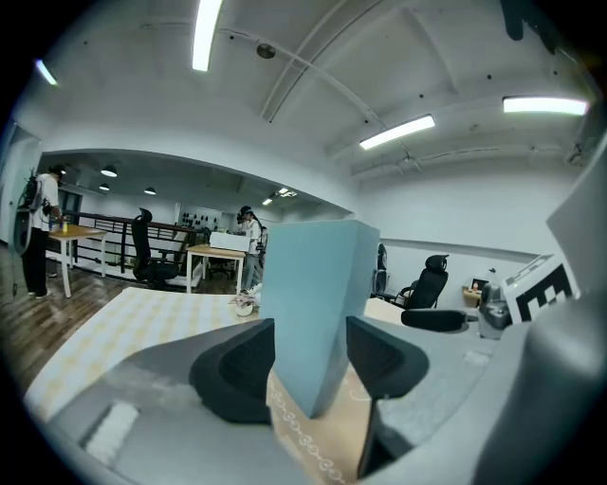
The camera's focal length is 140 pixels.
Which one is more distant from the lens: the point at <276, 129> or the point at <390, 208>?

The point at <390, 208>

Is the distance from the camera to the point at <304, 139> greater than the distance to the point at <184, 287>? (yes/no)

Yes

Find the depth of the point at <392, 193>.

About 2.94m

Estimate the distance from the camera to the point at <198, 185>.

About 4.78m

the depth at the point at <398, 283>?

About 2.71m

